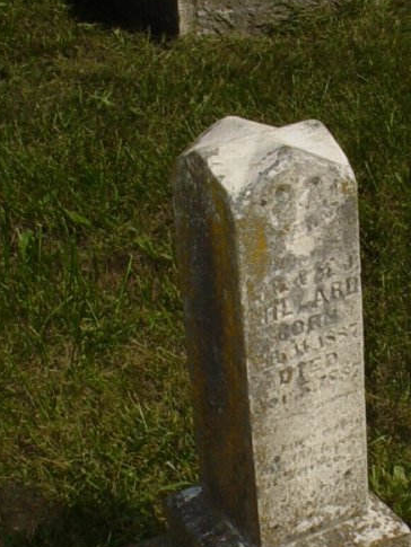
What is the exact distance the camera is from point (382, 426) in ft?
12.1

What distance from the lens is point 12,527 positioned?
11.0 ft

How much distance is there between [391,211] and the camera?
14.9ft

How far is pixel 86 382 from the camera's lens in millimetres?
3850

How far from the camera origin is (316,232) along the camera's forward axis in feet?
8.41

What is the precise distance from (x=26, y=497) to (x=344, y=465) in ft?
3.31

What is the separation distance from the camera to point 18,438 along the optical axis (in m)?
3.65

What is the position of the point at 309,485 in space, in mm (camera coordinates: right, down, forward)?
(235, 479, 2812)

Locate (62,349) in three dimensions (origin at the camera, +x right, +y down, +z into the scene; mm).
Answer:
(-450, 240, 4006)

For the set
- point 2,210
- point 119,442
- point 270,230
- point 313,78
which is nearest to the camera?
point 270,230

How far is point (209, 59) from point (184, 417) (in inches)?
101

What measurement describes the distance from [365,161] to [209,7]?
1.71 m

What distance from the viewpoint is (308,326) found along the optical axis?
2654mm

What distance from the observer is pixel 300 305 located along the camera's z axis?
262cm

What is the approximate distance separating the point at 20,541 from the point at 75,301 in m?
1.09

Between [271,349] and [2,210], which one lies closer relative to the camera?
[271,349]

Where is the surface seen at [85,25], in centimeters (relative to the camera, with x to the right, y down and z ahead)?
(-58, -121, 632)

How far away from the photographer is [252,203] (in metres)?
2.46

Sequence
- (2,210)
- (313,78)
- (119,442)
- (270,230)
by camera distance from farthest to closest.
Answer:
1. (313,78)
2. (2,210)
3. (119,442)
4. (270,230)

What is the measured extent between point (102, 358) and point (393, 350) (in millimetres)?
916

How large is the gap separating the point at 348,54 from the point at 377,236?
168 cm

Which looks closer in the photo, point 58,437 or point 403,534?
point 403,534

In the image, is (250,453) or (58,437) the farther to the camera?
(58,437)
